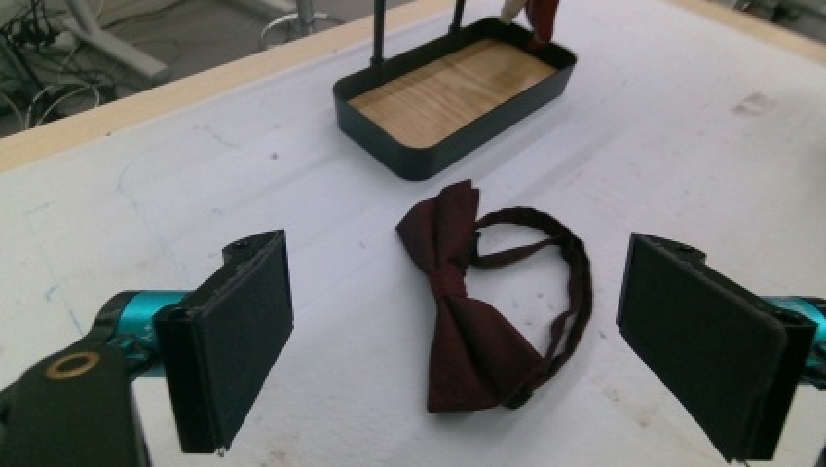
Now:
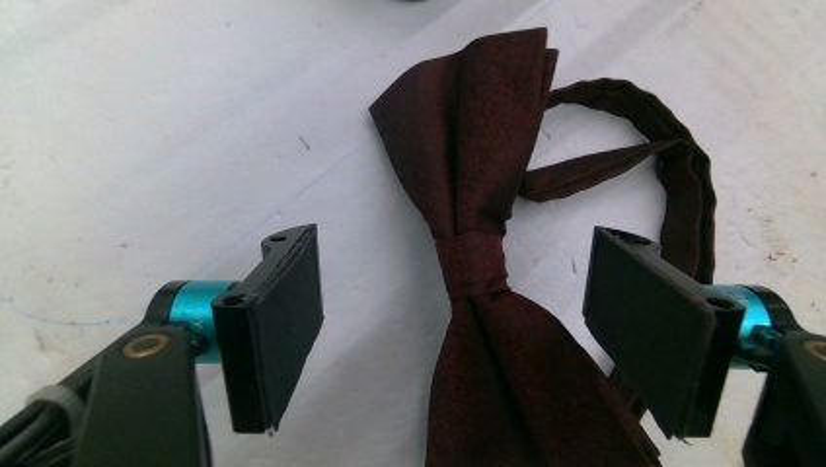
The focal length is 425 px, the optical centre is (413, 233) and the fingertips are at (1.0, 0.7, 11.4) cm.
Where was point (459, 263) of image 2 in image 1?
[440, 283]
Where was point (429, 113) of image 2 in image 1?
[423, 221]
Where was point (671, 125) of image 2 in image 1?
[558, 226]
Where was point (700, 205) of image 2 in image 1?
[581, 265]
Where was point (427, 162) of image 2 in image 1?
[423, 242]
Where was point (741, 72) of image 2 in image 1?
[608, 204]
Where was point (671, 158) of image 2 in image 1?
[564, 244]
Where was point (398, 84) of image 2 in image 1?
[409, 213]
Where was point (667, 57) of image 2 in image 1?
[562, 199]
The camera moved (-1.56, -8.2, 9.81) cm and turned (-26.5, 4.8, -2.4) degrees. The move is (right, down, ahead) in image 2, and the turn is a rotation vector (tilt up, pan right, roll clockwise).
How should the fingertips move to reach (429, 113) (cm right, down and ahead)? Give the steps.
Match in image 1: (423, 221)
Lens distortion: small
Without the rotation = (423, 221) rotated by (26.5, -4.8, 2.4) degrees = (391, 5)
Parallax in y = 5 − 113 = -108 px
Pixels from centre = 5 − 233 = -228 px
Depth = (focal length × move down − pixels from centre × move ahead) ÷ parallax = (425 × (-8.2) − (-228) × 9.81) ÷ (-108) = (-3485 − (-2236.68)) ÷ (-108) = -1248.32 ÷ (-108) = 11.6 cm
Right of the camera = (x − centre x) × depth ÷ focal length = (429 − 413) × 11.6 ÷ 425 = 0.4 cm
Down from the camera = (y − centre y) × depth ÷ focal length = (113 − 233) × 11.6 ÷ 425 = -3.3 cm
Offset = (right, down, depth) − fingertips = (0.4, -3.3, 11.6) − (1.0, 0.7, 11.4) = (-0.6, -4.0, 0.2) cm
Between the fingers? no
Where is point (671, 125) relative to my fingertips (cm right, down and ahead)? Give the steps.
Match in image 1: (558, 226)
Lens distortion: small
Without the rotation = (558, 226) rotated by (26.5, -4.8, 2.4) degrees = (538, 22)
Parallax in x = 538 − 671 = -133 px
Pixels from centre = 538 − 413 = 125 px
Depth = (focal length × move right − pixels from centre × move ahead) ÷ parallax = (425 × (-1.56) − 125 × 9.81) ÷ (-133) = (-663 − 1226.25) ÷ (-133) = -1889.25 ÷ (-133) = 14.2 cm
Right of the camera = (x − centre x) × depth ÷ focal length = (671 − 413) × 14.2 ÷ 425 = 8.6 cm
Down from the camera = (y − centre y) × depth ÷ focal length = (125 − 233) × 14.2 ÷ 425 = -3.6 cm
Offset = (right, down, depth) − fingertips = (8.6, -3.6, 14.2) − (1.0, 0.7, 11.4) = (7.6, -4.3, 2.8) cm
Between the fingers? no
